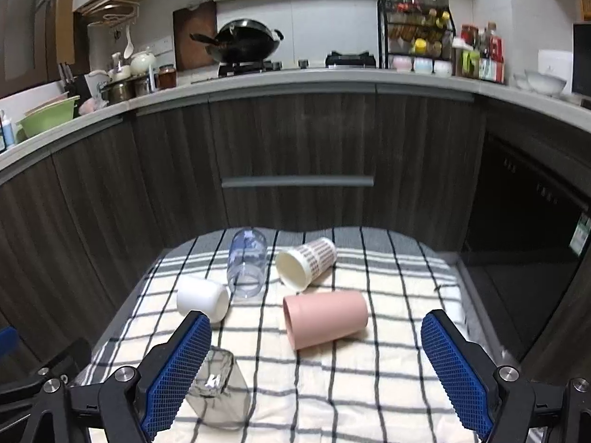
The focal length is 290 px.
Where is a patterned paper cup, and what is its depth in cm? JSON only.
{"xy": [305, 263], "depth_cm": 45.2}
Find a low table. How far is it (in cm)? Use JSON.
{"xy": [398, 311], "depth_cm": 43.1}
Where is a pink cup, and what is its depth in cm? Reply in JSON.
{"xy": [326, 318], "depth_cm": 35.8}
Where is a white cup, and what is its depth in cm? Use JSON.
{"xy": [202, 298], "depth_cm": 39.0}
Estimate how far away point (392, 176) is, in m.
1.029
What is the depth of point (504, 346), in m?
0.704
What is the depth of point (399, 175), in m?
1.024
